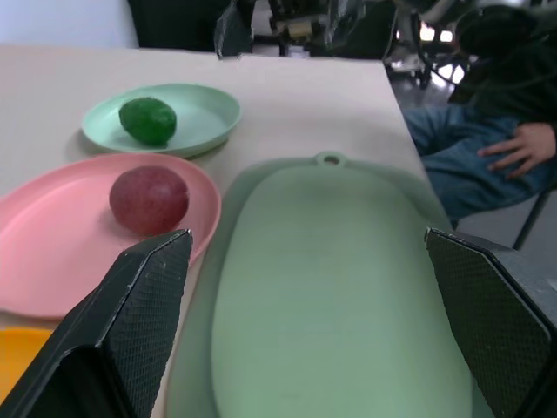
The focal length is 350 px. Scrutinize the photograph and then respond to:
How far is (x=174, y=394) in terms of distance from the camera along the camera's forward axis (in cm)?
19.7

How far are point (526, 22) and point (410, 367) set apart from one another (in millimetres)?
325

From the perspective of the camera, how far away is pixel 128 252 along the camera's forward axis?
7.5 cm

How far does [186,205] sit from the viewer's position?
0.288 m

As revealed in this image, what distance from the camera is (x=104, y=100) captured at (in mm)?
454

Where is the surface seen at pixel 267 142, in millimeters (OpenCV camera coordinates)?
(-14, -85, 423)

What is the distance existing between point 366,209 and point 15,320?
286mm

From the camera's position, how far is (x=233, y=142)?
1.384 ft

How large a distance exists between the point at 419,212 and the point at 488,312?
0.878 feet

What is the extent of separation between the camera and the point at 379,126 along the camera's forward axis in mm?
467

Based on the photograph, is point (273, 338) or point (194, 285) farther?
point (194, 285)

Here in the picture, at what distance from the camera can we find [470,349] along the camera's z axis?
0.079m

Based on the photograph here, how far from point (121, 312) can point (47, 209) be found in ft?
1.000

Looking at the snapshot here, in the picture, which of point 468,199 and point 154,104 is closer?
point 154,104

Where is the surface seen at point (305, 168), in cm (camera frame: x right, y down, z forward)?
(2.9, -4.6, 37.5)

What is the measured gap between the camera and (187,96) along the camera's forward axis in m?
0.496

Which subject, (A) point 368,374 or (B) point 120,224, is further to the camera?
(B) point 120,224

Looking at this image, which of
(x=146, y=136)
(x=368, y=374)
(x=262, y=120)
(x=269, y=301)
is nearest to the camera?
(x=368, y=374)

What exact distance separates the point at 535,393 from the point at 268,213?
0.864ft

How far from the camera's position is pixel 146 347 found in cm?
6.9

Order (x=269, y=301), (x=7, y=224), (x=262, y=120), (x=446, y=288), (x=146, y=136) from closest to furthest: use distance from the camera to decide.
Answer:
(x=446, y=288)
(x=269, y=301)
(x=7, y=224)
(x=146, y=136)
(x=262, y=120)

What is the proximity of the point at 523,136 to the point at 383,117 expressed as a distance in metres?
0.520

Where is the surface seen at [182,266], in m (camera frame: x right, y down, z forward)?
(-0.026, 0.015, 0.093)
